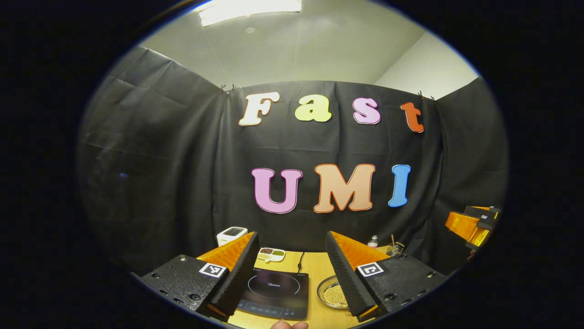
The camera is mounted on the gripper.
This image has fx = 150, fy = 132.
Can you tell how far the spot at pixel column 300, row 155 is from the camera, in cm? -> Roughly 83.4 cm.
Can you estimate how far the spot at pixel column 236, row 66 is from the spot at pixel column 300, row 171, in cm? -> They're about 218.2 cm apart.
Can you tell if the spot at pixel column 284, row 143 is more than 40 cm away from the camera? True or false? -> true
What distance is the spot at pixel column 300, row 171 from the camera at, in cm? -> Maybe 82.3 cm.
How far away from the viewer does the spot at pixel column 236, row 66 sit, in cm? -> The spot at pixel column 236, row 66 sits about 163.4 cm away.
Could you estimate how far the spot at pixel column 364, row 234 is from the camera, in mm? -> Its depth is about 743 mm.
